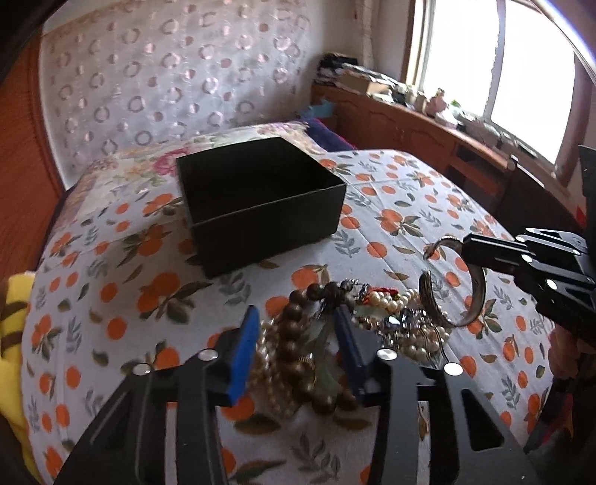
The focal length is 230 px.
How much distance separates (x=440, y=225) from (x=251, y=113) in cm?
203.1

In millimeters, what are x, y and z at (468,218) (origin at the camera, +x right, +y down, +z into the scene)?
(260, -54, 275)

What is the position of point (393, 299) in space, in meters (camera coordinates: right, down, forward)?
(0.075, 0.036, 0.166)

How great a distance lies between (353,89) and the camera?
56.53 inches

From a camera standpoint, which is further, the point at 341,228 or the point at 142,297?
the point at 341,228

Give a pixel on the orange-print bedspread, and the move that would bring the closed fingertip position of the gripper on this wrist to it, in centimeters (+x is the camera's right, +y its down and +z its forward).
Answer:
(410, 209), offset (14.5, -9.2, 13.6)

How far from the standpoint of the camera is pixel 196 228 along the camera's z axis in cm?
13.4

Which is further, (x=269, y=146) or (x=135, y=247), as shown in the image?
(x=269, y=146)

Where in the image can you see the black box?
[261, 202]

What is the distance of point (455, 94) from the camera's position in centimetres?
110.2

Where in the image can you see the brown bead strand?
(298, 336)

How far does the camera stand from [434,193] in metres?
0.309

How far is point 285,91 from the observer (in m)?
1.715

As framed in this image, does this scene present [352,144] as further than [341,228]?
Yes

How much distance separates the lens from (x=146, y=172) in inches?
32.39

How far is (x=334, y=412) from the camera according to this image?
115mm

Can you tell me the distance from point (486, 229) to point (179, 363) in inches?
16.09

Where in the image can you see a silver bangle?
[471, 295]

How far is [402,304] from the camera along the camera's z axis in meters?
0.155

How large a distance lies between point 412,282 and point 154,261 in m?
0.236

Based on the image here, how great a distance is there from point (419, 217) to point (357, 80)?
172.2 centimetres
